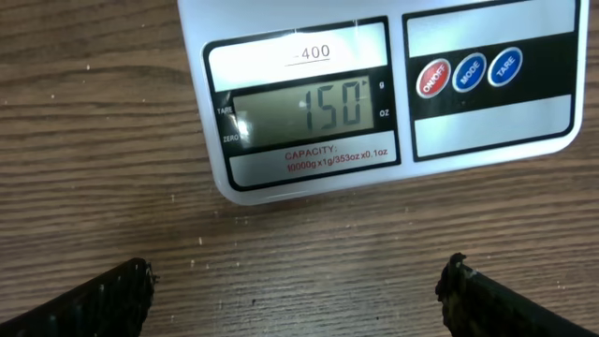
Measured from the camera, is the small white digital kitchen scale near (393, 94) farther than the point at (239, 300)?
no
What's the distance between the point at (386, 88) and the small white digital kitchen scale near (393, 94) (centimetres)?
0.4 centimetres
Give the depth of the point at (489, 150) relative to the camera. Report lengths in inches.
4.9 inches
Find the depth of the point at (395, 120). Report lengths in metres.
0.118 metres
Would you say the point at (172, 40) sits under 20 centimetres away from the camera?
yes
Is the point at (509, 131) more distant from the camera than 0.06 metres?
yes
